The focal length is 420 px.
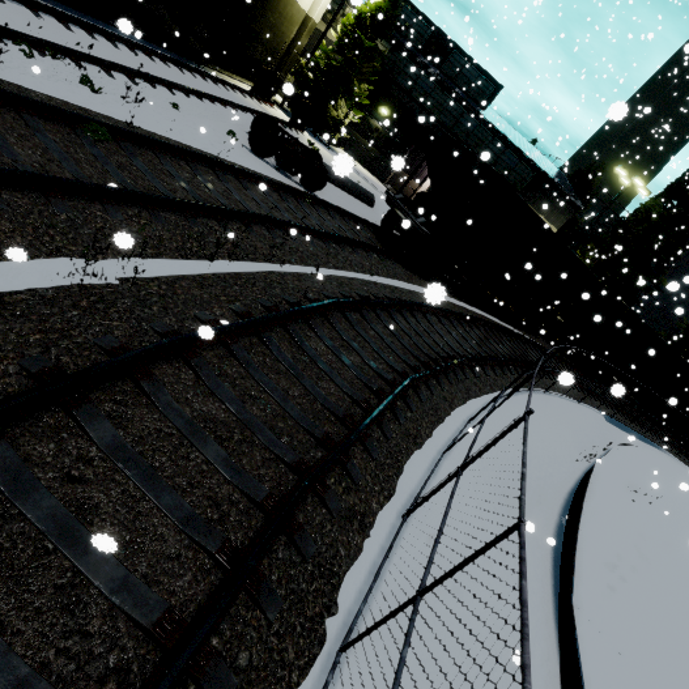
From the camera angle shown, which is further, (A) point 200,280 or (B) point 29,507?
(A) point 200,280

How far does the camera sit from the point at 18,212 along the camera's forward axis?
4.95 m

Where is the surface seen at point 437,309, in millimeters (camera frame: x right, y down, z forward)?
(2897, -1104, 12718)

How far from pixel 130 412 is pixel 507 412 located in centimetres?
944

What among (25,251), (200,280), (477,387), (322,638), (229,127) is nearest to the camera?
(322,638)

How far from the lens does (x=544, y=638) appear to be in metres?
5.51

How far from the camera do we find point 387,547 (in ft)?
16.0

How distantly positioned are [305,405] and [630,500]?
11016 mm

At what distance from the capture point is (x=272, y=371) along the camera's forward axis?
573cm

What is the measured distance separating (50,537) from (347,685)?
253 centimetres

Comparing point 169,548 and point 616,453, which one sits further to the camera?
point 616,453

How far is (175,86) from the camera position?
12807 millimetres

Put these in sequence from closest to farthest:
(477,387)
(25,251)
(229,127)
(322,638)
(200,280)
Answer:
(322,638), (25,251), (200,280), (477,387), (229,127)

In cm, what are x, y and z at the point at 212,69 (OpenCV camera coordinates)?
(-640, -1345, 2031)

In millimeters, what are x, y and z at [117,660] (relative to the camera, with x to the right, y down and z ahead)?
(-1360, 1902, 2699)

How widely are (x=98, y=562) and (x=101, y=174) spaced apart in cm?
590

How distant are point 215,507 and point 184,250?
437 cm

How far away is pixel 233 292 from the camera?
661 cm

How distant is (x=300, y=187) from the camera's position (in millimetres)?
14378

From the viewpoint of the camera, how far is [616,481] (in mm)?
11942

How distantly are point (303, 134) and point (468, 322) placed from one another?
15.6 m

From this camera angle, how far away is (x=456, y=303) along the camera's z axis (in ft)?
54.7
